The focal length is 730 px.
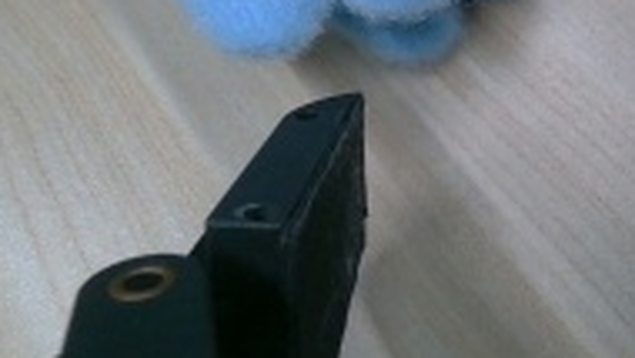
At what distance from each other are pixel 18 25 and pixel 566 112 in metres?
0.104

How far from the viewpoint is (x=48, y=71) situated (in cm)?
14.4

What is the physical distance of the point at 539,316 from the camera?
4.11 inches

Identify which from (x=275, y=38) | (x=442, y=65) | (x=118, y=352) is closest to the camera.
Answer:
(x=118, y=352)

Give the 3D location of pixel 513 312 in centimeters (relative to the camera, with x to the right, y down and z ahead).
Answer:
(2.9, 2.0, 10.6)

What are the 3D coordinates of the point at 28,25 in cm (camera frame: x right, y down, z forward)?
(-5.3, -3.0, 14.9)

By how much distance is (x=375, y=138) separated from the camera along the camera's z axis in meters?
0.121

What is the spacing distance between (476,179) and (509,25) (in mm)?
29

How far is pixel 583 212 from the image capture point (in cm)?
10.8

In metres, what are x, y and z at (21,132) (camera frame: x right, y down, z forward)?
(-0.050, -0.009, 0.141)

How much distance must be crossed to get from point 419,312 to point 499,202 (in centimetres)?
2.1

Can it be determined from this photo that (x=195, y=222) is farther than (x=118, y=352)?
Yes

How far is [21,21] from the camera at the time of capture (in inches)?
5.92

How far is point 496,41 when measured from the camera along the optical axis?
0.400 feet

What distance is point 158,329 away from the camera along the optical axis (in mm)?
63

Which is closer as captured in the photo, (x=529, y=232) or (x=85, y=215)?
(x=529, y=232)

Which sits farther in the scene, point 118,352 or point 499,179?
point 499,179

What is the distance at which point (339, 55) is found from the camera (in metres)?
0.129

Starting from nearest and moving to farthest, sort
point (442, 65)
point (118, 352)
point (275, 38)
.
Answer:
point (118, 352), point (275, 38), point (442, 65)

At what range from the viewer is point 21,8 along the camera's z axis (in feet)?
0.497

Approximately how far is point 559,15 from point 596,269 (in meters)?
0.045

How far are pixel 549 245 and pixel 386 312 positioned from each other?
2.6 centimetres
